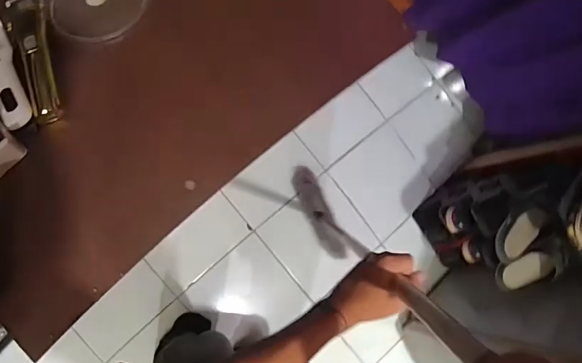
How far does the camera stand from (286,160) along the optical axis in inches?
53.37

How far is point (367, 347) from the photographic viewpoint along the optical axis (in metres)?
1.303

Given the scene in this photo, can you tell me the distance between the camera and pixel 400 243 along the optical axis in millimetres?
1413

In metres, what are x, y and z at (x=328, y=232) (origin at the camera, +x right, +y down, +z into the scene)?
(0.111, 0.153, 1.291)

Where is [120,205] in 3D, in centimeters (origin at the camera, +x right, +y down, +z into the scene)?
(-18.6, 2.2, 45.2)

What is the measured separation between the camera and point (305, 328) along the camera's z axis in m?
0.440

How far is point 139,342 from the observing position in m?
1.140

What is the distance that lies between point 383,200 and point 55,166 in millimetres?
1147

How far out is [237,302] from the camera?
4.020 ft

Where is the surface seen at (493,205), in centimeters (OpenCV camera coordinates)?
(53.9, 4.5, 107.6)

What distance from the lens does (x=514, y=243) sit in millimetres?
936

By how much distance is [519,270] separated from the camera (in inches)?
38.60

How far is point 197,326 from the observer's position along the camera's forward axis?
117.0 centimetres
